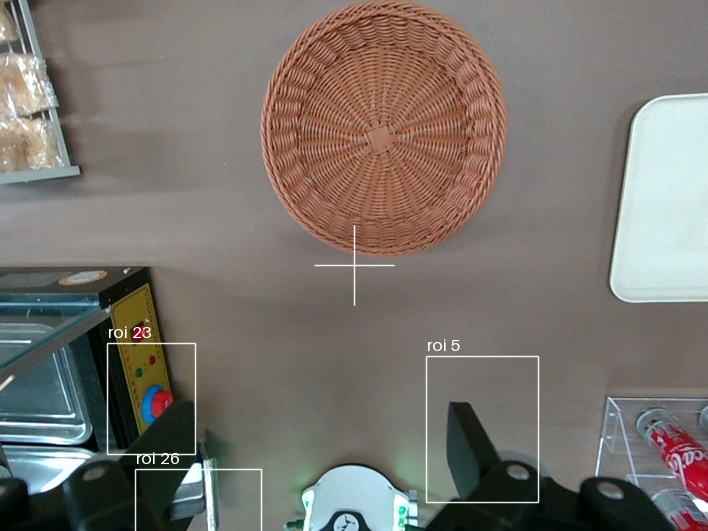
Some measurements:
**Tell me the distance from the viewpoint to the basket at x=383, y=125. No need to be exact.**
about 548 mm

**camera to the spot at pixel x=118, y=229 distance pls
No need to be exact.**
about 645 mm

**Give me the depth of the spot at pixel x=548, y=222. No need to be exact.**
about 577 mm

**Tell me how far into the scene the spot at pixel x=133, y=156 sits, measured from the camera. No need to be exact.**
about 607 mm

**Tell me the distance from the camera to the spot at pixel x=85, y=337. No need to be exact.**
about 548 mm

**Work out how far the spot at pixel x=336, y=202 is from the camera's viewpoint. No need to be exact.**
about 582 mm

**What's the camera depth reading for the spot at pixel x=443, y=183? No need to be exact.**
about 558 mm

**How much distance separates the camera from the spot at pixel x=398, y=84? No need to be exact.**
about 531 mm

